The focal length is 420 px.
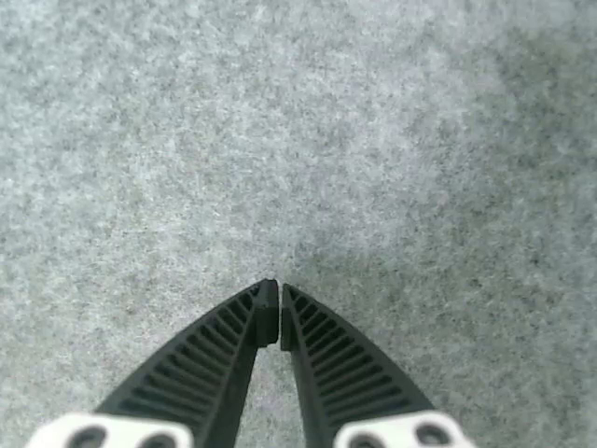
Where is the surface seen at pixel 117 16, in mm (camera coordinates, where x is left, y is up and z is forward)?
(67, 73, 148)

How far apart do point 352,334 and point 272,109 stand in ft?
0.262

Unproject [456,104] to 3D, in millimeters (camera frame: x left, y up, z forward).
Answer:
(-49, 40, 139)

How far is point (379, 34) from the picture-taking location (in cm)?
14.3

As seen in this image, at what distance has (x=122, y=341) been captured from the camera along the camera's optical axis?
0.452 ft

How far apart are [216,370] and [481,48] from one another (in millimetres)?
129

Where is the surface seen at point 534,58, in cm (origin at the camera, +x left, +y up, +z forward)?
(-7.5, 5.5, 13.9)

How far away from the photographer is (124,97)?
0.145 meters

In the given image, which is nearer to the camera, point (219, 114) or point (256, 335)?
point (256, 335)

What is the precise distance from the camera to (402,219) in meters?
0.137

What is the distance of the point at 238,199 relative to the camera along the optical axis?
14.0cm

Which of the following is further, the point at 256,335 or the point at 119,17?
the point at 119,17

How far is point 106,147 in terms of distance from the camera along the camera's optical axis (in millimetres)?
144

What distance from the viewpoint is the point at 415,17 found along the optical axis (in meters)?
0.143

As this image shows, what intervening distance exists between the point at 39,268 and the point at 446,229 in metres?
0.135

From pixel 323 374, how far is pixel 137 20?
133 mm

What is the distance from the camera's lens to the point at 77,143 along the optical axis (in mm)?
144

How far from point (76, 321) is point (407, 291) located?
109 mm

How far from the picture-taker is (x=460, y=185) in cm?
13.7

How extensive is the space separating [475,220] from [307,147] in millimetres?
60
